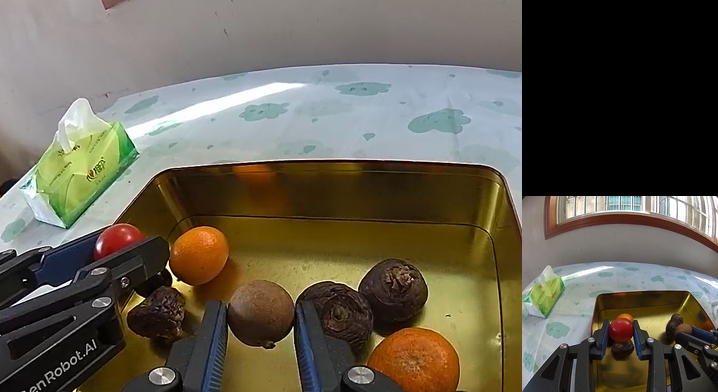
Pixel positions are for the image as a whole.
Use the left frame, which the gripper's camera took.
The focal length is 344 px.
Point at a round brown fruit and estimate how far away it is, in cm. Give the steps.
Position in the image: (261, 313)
Opposite edges: (255, 346), (266, 279)
Apparent size = sqrt((266 - 255)**2 + (346 - 279)**2) = 68 px
Real size ~ 2.3 cm
Depth = focal length * real size / apparent size = 344 * 2.3 / 68 = 11.6 cm
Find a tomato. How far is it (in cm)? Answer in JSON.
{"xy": [118, 239], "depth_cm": 16.0}
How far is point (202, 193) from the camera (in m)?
0.254
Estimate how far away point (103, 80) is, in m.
0.896
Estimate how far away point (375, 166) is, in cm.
18.7
